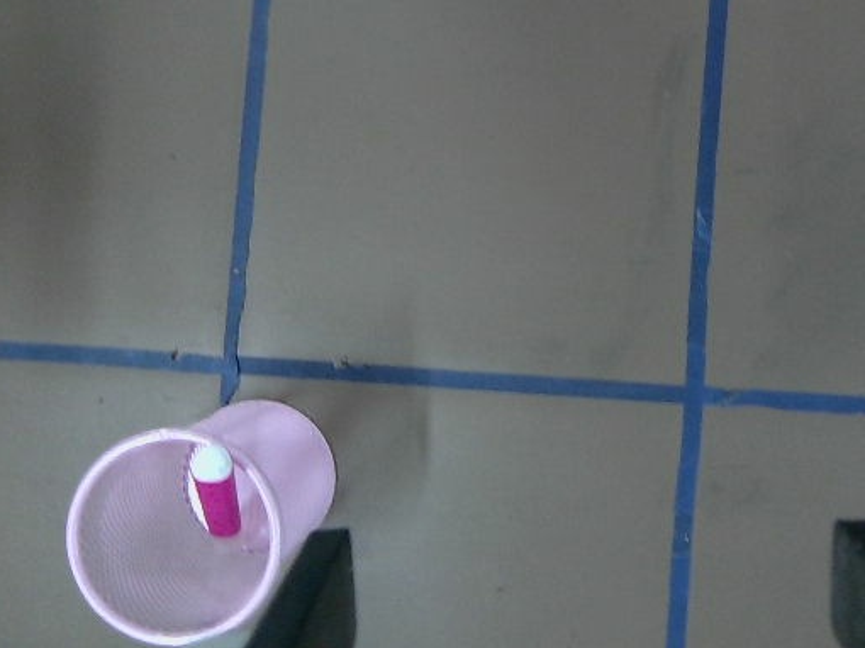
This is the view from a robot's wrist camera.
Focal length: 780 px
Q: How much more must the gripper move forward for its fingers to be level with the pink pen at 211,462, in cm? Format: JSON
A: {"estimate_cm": 14.3}
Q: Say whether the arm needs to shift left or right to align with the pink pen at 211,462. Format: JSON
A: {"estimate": "left"}
